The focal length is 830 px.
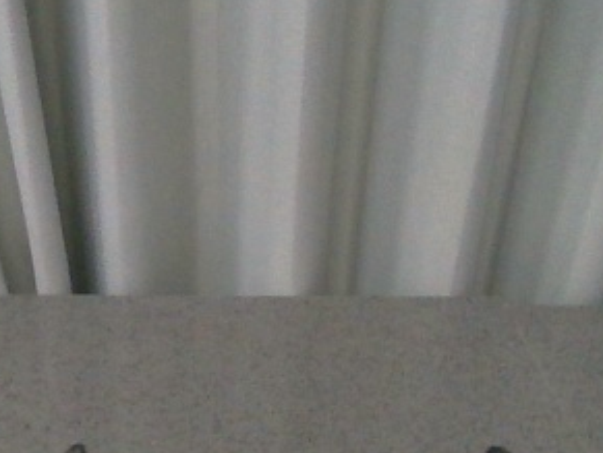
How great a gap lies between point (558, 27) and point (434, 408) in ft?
1.00

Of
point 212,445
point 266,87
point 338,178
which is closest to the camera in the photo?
point 212,445

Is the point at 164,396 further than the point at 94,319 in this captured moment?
No

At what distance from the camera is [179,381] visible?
56.5 cm

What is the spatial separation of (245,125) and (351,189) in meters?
0.11

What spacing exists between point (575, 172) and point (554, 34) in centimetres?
10.9

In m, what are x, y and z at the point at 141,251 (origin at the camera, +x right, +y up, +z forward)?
(-0.133, -0.021, 0.675)

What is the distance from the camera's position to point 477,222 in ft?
2.25

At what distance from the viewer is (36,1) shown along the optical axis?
58.6cm

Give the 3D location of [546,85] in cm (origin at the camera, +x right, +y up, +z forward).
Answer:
(18.8, 10.8, 67.7)

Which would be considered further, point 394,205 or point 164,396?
point 394,205

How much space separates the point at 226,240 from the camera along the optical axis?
27.58 inches

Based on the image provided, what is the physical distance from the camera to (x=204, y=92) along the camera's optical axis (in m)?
0.65

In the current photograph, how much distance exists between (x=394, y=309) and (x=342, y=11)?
234mm

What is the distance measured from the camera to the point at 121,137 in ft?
2.02

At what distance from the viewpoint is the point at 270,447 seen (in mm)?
510

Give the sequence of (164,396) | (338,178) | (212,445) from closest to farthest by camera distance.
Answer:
1. (212,445)
2. (164,396)
3. (338,178)

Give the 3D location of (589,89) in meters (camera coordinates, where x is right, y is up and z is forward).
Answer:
(0.213, 0.101, 0.653)

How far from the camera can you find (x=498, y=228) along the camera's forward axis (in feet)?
2.40

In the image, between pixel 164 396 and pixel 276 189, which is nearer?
pixel 164 396

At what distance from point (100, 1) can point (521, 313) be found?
0.40 meters

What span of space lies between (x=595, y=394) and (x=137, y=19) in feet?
1.35

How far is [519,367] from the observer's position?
0.61 meters
